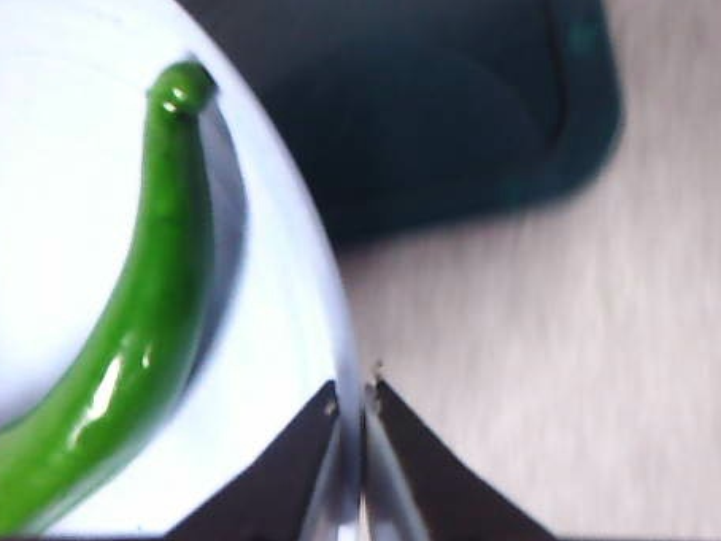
Input: What's the distance between the surface at (705, 173) and the pepper at (97, 373)? Tell me briefly.
Output: About 0.151 m.
Input: Please report the distance between the lens and the pepper at (97, 373). Tell me briefly.
Output: Its depth is about 0.151 m.
Input: How far back from the lens is the surface at (205, 402)? Tell me briefly.
Output: About 0.161 m from the camera.
Input: Need the closer of the surface at (562, 107) and the surface at (127, 381) to the camera. Tell me briefly.
Output: the surface at (127, 381)
